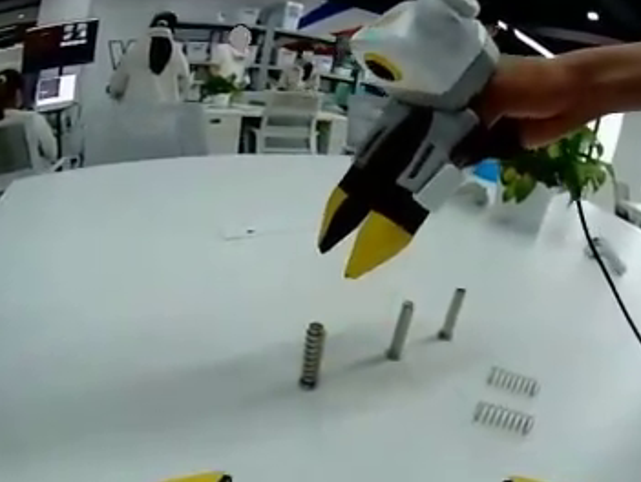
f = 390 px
What distance is the loose springs at pixel (504, 419) from the camera at? Use a full sentence.
Measured from the camera, the loose springs at pixel (504, 419) is 27.9 centimetres away.
Which one is closer up, pixel (282, 207) or pixel (293, 15)? Use a full sentence.
Comparing pixel (282, 207) with pixel (293, 15), the nearer to the camera is pixel (282, 207).
how far between pixel (86, 408) and pixel (543, 128)
Use a full sentence.
The segment joining pixel (86, 408) and pixel (543, 128) has a length of 40.3 centimetres.
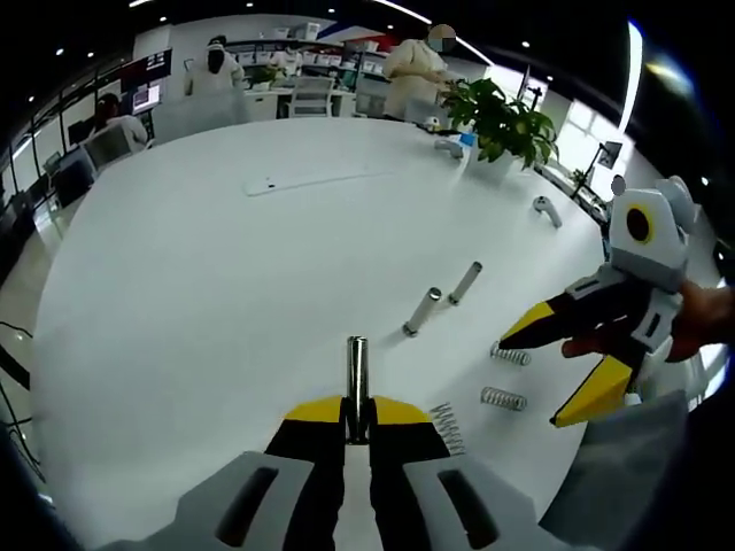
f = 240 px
What distance is pixel (304, 163) from the camera at? Use a full sentence.
Measured from the camera, pixel (304, 163) is 45.6 centimetres away.
Which one is closer up, the short silver metal pin at pixel (357, 366) or the plant at pixel (504, 121)? Use a full sentence.
Comparing the short silver metal pin at pixel (357, 366) with the plant at pixel (504, 121), the nearer to the camera is the short silver metal pin.
how far between the plant at pixel (504, 121) and pixel (465, 140)
Use a full sentence.
The segment joining the plant at pixel (504, 121) and pixel (465, 140) has a length of 72.1 centimetres.
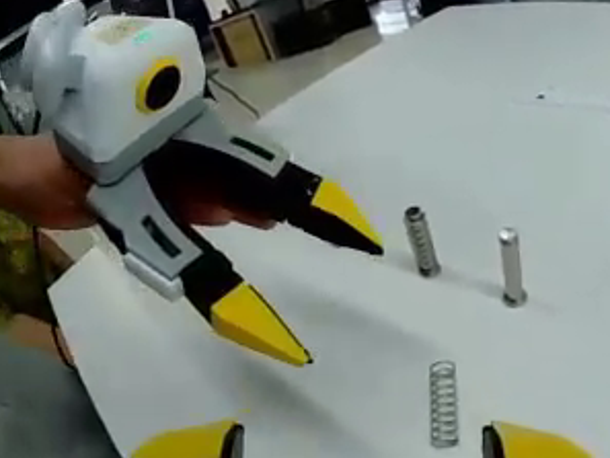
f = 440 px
What distance is the spring at pixel (444, 405) from the camera at? Use a full sentence.
Measured from the camera, the spring at pixel (444, 405) is 23.1 centimetres away.
Which one is closer up, pixel (456, 93) or pixel (553, 362)? Use a full sentence.
Comparing pixel (456, 93) with pixel (553, 362), the nearer to the camera is pixel (553, 362).
how far between pixel (461, 111) and pixel (456, 93)
Use a full sentence.
The segment joining pixel (461, 111) and pixel (456, 93) has a length of 6.8 centimetres.
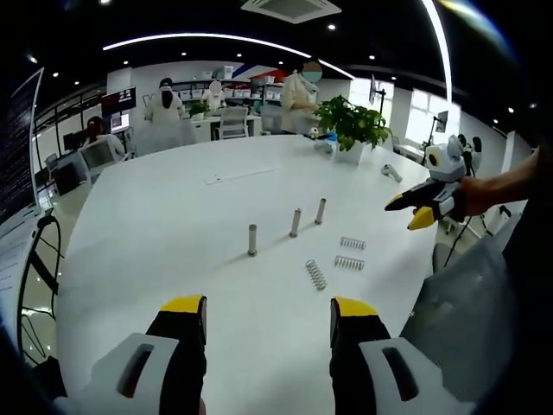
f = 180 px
What distance is pixel (230, 314) from the camera at? Use a full sentence.
Measured from the camera, pixel (230, 314) is 21.1 centimetres away.
Which one is closer up, pixel (340, 85) or the pins at pixel (295, 222)? Use a full sentence.
Comparing pixel (340, 85) with the pins at pixel (295, 222), the nearer to the camera is the pins at pixel (295, 222).
how far between the pins at pixel (295, 222) and pixel (313, 207)
Use a full sentence.
The segment joining the pins at pixel (295, 222) and pixel (313, 207) has a length of 13.8 centimetres.
